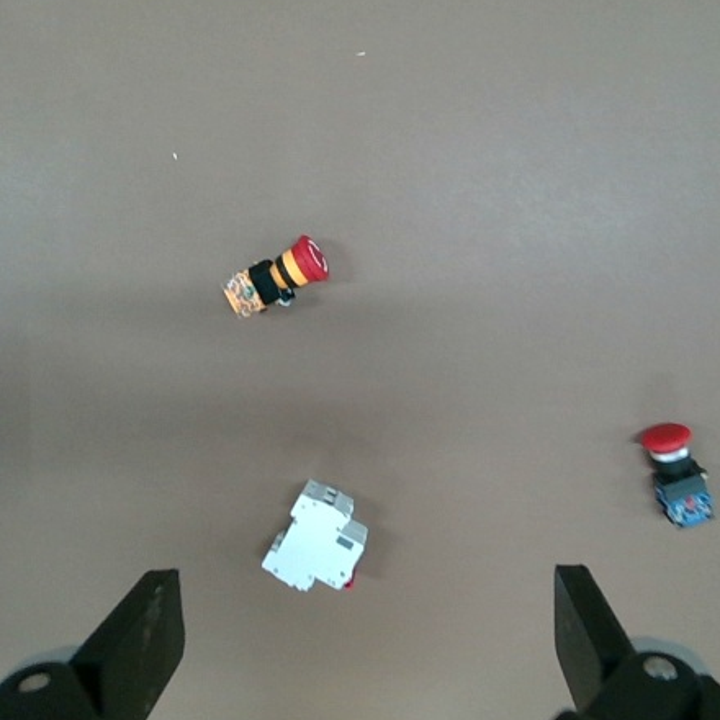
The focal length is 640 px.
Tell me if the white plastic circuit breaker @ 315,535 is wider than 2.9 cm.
yes
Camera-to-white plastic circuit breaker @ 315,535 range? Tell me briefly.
About 51.0 cm from the camera.
